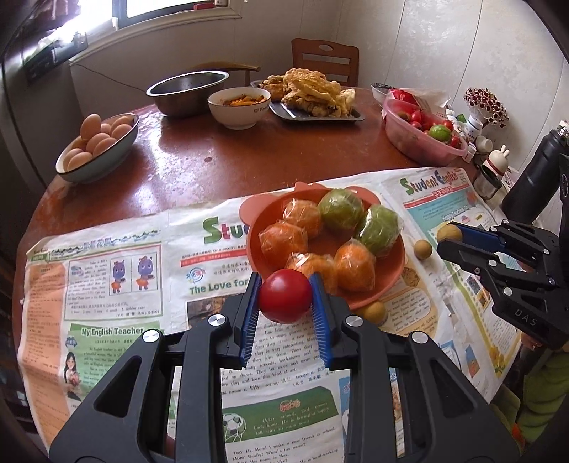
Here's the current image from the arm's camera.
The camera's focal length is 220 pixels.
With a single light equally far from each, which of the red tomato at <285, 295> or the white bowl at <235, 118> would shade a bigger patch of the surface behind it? The white bowl
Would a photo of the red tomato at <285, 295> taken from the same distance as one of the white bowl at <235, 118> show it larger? No
